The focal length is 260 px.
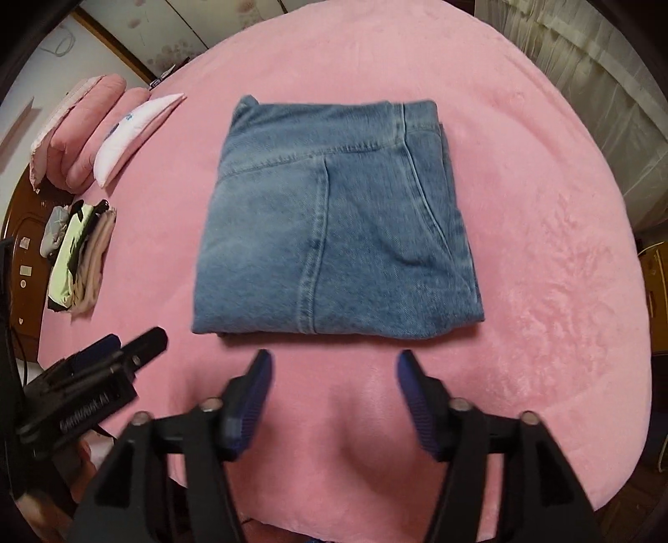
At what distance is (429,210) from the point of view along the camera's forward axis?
0.681 ft

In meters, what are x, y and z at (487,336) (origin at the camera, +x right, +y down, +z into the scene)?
(0.125, 0.040, 0.181)

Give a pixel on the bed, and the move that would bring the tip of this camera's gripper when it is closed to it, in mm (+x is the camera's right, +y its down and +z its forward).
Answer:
(542,250), offset (190, -71, 47)

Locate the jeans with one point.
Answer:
(334, 233)

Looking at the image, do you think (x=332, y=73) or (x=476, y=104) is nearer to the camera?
(x=476, y=104)

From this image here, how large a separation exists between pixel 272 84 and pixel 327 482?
64.1 centimetres

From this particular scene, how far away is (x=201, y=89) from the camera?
21.65 inches

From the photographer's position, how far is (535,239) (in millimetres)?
181

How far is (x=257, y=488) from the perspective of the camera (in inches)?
8.27

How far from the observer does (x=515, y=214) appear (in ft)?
0.632

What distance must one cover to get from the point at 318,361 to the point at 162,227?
0.352 m

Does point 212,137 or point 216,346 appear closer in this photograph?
point 216,346

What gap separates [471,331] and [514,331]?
0.041 meters

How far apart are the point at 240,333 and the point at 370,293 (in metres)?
0.140

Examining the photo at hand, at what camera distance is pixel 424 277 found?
0.200 metres

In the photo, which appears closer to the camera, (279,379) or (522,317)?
(522,317)

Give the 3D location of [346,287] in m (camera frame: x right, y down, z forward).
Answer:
(0.010, 0.000, 0.218)

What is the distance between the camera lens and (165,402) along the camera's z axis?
264mm

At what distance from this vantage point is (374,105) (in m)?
0.254
